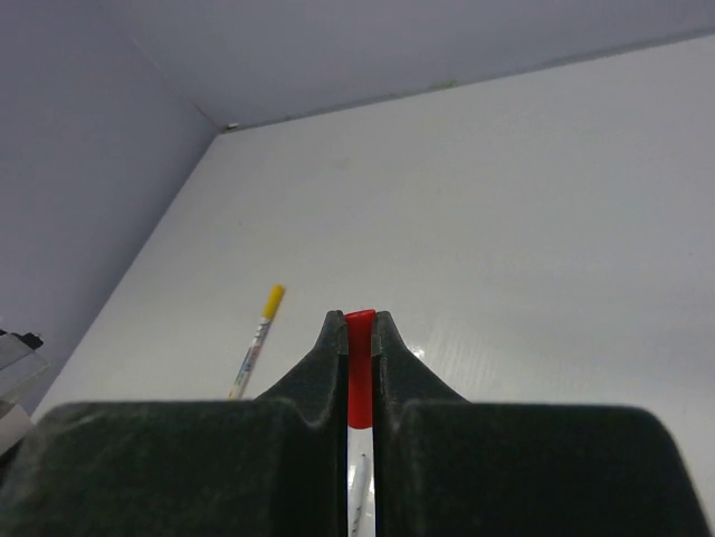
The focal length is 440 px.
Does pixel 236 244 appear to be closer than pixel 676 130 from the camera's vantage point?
No

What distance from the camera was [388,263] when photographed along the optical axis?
453 mm

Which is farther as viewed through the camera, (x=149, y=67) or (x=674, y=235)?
(x=149, y=67)

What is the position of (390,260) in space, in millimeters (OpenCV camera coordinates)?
(26, -15, 453)

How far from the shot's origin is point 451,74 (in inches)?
23.15

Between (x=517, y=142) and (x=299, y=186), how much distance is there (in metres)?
0.297

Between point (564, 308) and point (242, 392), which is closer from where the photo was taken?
point (564, 308)

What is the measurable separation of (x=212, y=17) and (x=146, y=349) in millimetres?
494

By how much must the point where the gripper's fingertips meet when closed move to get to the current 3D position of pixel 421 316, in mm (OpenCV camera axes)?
(53, 22, 248)

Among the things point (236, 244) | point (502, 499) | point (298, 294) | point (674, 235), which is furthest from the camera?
point (236, 244)

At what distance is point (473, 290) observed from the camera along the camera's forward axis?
15.17 inches

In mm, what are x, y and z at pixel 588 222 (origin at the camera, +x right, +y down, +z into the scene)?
(187, -44, 365)

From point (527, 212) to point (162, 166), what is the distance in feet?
2.219

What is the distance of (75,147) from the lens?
68.8cm

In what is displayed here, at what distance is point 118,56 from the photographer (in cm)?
73.1

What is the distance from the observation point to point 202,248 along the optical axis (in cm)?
65.2

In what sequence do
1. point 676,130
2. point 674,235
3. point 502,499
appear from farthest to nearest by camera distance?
point 676,130, point 674,235, point 502,499

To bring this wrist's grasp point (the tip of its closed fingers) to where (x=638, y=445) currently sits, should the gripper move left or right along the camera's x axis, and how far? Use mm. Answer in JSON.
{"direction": "right", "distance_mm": 22}

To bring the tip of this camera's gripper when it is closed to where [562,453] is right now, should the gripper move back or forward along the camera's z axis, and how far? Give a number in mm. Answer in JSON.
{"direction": "back", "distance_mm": 117}

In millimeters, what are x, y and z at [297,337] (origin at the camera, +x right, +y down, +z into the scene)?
(-70, 65, 458)

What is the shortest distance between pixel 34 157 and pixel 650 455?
82.2 cm

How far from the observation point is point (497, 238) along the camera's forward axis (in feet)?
1.318

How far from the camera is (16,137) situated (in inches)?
24.69

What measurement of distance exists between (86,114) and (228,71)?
237mm

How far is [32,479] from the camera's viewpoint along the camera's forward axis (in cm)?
3.2

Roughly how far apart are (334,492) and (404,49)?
0.620 meters

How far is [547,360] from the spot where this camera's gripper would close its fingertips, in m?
0.224
